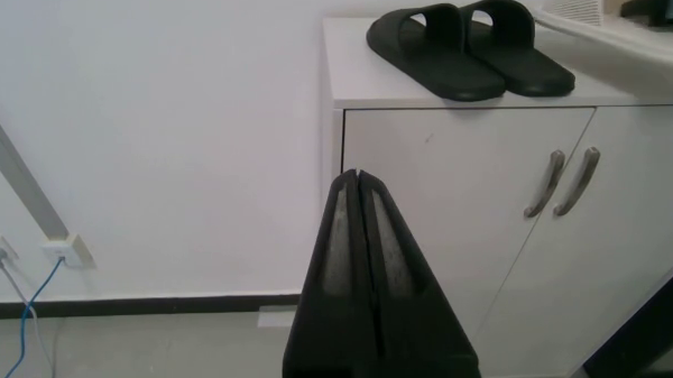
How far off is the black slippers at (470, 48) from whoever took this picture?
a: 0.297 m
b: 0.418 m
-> b
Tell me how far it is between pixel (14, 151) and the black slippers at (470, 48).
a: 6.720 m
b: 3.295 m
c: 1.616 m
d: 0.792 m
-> d
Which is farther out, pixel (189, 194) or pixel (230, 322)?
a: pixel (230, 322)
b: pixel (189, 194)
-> a
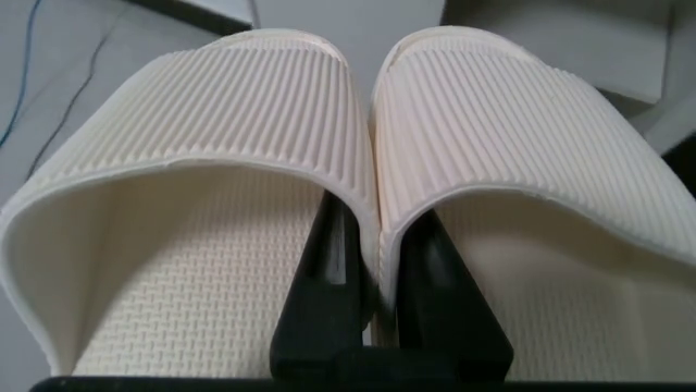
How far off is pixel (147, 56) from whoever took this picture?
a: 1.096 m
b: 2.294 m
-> a
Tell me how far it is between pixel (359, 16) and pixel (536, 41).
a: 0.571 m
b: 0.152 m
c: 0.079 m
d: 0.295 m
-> d
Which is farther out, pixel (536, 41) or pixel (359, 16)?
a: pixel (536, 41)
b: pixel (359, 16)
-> a
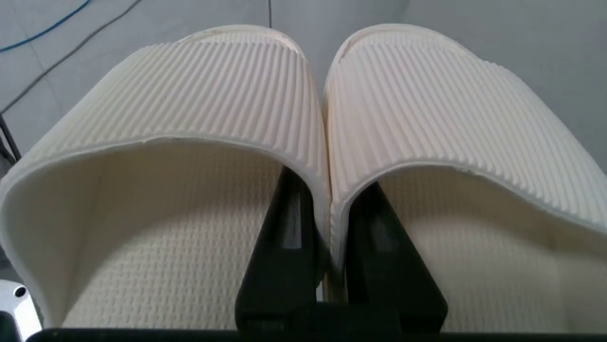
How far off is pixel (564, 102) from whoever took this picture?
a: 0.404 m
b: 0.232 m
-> a
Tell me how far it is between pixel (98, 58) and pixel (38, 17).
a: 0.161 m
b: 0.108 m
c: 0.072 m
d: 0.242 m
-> d
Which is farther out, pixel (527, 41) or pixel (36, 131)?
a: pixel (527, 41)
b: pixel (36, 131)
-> b
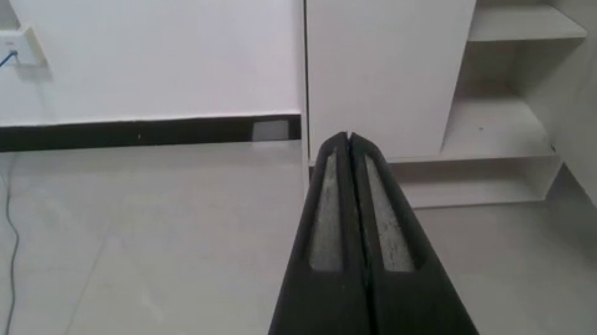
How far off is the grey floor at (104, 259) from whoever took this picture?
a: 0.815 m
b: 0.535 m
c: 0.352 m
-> a
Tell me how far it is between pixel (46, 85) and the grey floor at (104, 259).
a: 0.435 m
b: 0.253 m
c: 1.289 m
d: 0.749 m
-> a
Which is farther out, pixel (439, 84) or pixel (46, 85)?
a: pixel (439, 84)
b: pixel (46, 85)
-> b
